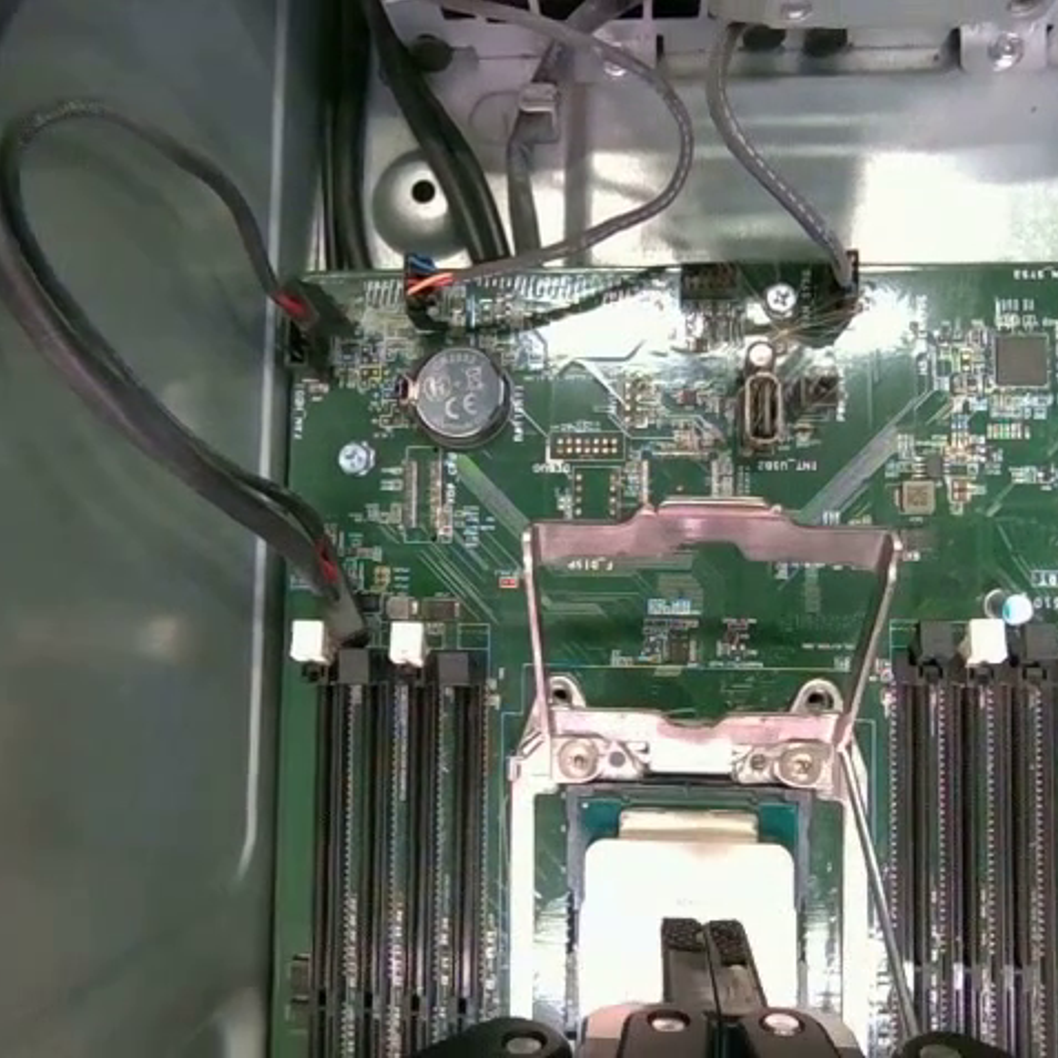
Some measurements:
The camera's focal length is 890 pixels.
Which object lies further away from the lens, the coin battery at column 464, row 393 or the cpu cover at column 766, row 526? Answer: the coin battery
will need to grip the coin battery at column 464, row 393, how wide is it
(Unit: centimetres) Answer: 2.2 cm
